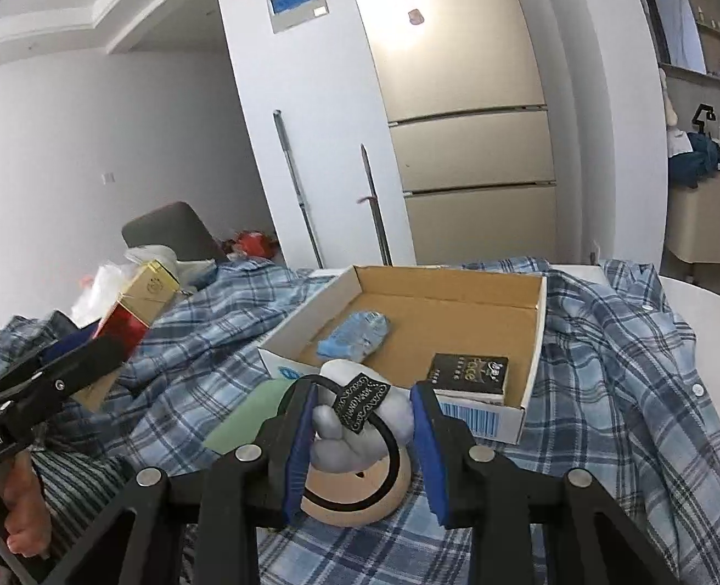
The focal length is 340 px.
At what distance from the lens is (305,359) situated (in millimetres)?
349

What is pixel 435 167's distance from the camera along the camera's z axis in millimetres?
1041

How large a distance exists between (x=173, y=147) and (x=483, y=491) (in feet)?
10.701

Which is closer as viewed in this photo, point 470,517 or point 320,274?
point 470,517

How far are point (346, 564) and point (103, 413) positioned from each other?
30.5 centimetres

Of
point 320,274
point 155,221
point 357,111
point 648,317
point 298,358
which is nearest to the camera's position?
point 648,317

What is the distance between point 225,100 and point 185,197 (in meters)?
1.212

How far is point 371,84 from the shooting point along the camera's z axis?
140.7 centimetres

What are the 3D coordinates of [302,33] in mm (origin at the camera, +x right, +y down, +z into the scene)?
(-294, -1342, 1346)

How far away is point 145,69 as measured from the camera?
6.727 ft

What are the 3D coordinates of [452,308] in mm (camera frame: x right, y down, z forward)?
(105, 17, 374)

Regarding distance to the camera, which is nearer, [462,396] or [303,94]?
[462,396]

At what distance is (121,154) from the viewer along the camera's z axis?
204.7 cm

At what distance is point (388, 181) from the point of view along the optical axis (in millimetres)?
1629

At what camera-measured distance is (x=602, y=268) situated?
382mm

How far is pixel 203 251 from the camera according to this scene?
3.634 feet

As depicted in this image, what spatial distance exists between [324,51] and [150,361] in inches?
64.78

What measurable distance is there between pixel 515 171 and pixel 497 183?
72 mm

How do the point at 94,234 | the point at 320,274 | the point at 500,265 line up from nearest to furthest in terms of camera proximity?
the point at 500,265 < the point at 320,274 < the point at 94,234

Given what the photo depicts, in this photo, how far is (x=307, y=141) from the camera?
1.656 metres

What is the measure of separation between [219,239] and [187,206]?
2.162 meters

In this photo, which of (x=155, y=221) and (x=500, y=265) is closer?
(x=500, y=265)

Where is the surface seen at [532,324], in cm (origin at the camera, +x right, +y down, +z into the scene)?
(17.7, 3.1, 31.4)
